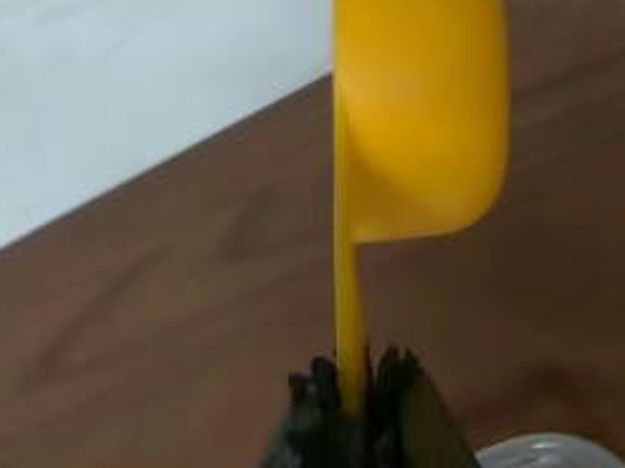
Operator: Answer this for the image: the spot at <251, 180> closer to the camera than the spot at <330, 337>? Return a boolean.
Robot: false
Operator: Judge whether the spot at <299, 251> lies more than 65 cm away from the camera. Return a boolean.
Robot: false
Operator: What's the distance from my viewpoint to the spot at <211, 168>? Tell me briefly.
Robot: The spot at <211, 168> sits about 54.9 cm away.
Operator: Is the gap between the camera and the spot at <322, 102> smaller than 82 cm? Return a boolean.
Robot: true
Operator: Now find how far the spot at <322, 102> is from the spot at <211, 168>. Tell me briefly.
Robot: Best guess: 8.6 cm.
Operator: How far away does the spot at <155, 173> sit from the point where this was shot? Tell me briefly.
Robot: It's roughly 56.2 cm from the lens.
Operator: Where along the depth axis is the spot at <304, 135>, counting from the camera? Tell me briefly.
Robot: Estimated at 53.8 cm.
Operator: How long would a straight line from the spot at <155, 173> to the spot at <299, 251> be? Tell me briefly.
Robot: Around 13.1 cm.
